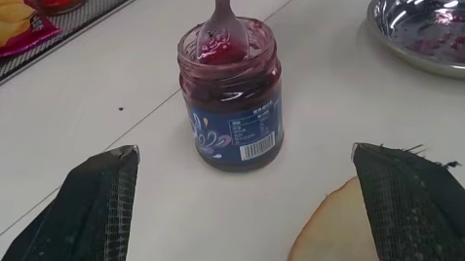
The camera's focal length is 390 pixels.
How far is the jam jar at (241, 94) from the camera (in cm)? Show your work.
Actual span: about 5.1 cm
Edge pixels: (185, 99), (280, 91)
Apparent span = sqrt((280 - 185)^2 + (99 - 91)^2) = 95 px
Distance = focal length * actual span / apparent span = 390 * 5.1 / 95 = 20.9 cm
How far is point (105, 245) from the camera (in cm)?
7.2
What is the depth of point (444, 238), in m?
0.065
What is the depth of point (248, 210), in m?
0.217
